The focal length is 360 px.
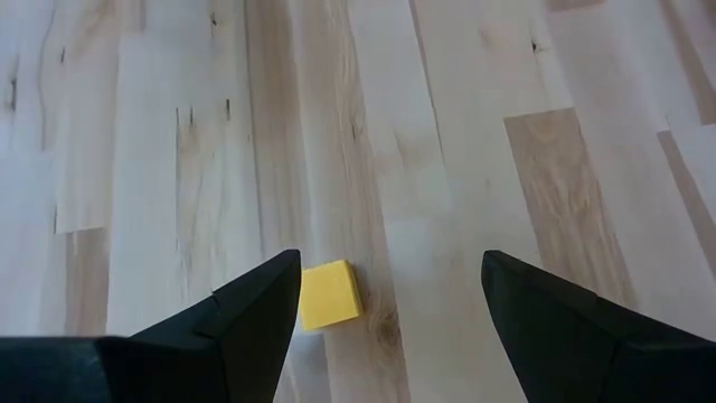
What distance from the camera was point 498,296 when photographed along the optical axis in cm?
9.6

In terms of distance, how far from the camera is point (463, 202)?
0.728 ft

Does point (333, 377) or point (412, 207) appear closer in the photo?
point (333, 377)

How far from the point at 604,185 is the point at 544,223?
45 mm

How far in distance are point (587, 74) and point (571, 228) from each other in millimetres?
106

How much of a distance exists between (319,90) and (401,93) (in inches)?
2.20

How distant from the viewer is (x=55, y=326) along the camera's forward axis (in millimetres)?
221

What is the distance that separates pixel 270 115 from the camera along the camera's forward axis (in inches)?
9.70

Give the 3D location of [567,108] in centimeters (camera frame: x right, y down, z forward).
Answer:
(13.4, -6.3, 23.2)

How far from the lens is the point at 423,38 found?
0.253m

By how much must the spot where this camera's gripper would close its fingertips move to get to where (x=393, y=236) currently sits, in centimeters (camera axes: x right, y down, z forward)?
(0.9, 0.0, 11.0)

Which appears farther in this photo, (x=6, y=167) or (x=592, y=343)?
(x=6, y=167)

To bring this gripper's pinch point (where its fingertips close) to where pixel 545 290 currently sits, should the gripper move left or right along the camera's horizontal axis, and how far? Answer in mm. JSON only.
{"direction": "right", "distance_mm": 29}

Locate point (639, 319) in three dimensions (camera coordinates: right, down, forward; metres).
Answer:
(0.050, 0.021, 0.064)

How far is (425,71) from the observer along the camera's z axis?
9.70 inches

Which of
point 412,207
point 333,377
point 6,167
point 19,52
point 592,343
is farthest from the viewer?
point 19,52

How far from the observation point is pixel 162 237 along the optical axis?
23.0 centimetres

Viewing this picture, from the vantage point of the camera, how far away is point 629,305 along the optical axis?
0.656 ft

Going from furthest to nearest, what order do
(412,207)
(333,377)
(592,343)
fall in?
(412,207) → (333,377) → (592,343)

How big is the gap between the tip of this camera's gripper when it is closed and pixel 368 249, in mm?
110

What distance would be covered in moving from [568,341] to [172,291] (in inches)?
8.63

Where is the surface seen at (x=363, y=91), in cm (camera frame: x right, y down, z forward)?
(0.1, -7.7, 24.6)

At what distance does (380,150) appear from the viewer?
9.22 inches

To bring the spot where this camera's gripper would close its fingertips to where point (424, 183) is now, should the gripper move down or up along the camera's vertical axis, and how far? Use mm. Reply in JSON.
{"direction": "up", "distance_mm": 33}

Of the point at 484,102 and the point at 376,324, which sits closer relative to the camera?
the point at 376,324

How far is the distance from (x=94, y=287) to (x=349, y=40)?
23.4 centimetres

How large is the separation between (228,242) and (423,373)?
139 millimetres
